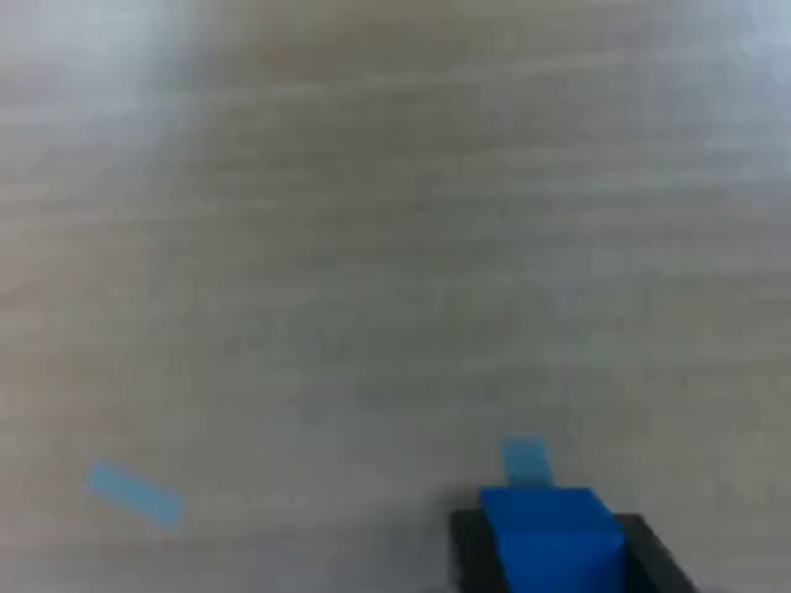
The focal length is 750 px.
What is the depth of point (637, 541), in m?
0.143
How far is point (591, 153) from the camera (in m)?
0.165
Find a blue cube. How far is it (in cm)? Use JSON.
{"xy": [561, 544], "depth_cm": 14.4}
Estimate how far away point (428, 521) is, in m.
0.180
